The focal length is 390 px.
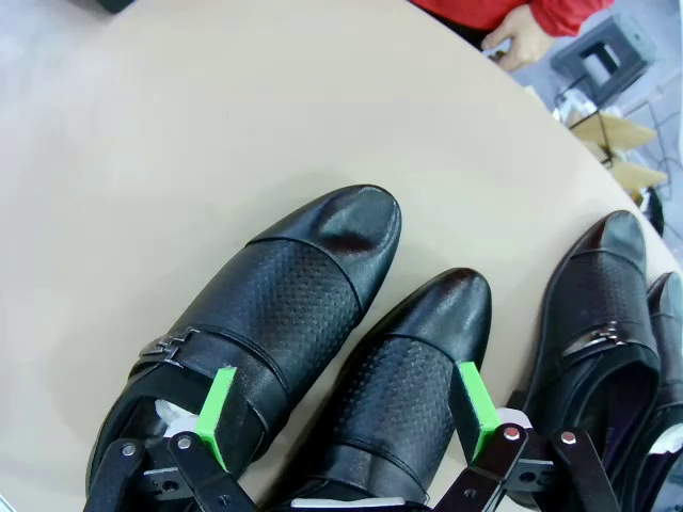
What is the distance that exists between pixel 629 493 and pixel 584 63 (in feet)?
6.294

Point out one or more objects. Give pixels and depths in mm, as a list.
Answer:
- buckled shoe (266, 299): 192 mm
- shoes (416, 352): 221 mm

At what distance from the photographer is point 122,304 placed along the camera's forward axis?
0.789ft

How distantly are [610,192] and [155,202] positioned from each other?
415 millimetres

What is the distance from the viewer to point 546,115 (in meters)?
0.322

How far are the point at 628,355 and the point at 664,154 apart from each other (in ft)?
6.903

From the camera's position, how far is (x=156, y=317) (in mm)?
243

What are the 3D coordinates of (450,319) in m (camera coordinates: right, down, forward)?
(0.069, 0.035, 0.234)

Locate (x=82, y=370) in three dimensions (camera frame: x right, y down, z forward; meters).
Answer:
(-0.185, 0.077, 0.228)

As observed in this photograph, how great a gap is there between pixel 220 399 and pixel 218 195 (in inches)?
7.24

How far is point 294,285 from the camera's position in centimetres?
20.0

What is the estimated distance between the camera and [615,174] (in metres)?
1.110

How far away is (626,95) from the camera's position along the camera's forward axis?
4.853ft

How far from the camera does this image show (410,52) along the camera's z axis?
12.05 inches

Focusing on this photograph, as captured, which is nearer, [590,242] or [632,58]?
[590,242]

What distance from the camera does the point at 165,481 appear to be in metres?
0.084

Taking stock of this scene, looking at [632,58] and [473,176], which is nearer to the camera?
[473,176]

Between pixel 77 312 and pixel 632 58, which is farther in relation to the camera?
pixel 632 58
